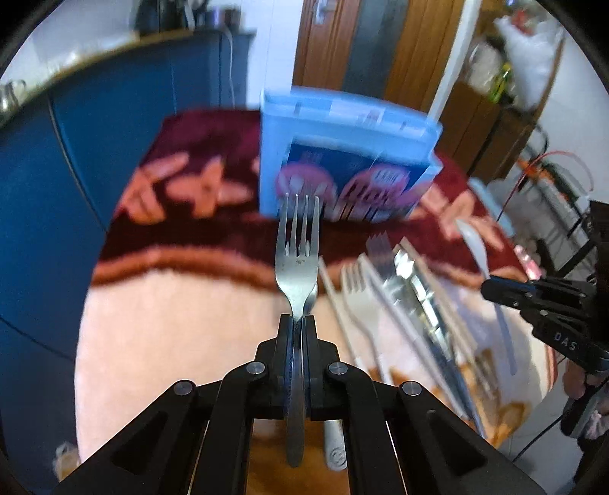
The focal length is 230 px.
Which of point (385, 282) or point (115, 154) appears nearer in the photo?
point (385, 282)

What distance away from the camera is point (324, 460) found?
0.381ft

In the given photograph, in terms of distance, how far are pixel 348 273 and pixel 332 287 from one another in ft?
0.07

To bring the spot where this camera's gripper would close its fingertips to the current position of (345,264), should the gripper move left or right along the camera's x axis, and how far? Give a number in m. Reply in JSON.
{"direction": "right", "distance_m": 0.041}

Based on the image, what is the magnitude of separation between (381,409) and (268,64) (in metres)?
1.60

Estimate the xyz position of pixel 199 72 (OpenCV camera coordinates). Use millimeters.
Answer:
(-410, -768, 662)

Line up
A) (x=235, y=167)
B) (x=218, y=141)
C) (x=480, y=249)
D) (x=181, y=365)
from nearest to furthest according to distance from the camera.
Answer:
1. (x=181, y=365)
2. (x=480, y=249)
3. (x=235, y=167)
4. (x=218, y=141)

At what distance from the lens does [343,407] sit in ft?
0.21

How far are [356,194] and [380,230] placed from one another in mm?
55

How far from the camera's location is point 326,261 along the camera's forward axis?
207mm

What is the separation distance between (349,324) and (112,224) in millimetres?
280

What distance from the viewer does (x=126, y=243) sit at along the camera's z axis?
0.632 feet

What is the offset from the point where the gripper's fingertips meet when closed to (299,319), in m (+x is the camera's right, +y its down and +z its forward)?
(0.000, -0.003, -0.009)

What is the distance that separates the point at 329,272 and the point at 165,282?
5.56 inches

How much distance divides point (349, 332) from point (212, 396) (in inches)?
4.96

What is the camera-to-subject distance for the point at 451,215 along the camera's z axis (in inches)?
12.20

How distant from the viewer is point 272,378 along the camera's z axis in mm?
77

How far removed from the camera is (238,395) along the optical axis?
64 millimetres

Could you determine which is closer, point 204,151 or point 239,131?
point 204,151

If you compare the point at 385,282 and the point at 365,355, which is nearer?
the point at 365,355

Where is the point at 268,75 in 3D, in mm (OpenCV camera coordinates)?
(-191, -1146, 1118)

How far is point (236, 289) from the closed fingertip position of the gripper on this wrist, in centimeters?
7.3

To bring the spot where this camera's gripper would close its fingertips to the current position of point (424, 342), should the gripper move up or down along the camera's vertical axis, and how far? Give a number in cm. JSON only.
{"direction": "down", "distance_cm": 3.6}

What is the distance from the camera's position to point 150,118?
537 mm

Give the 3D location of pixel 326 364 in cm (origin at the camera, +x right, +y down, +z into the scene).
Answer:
(1.0, 4.0, 8.4)

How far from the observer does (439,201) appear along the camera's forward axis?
1.043 feet

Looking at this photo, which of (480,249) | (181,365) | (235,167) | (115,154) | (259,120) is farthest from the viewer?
(115,154)
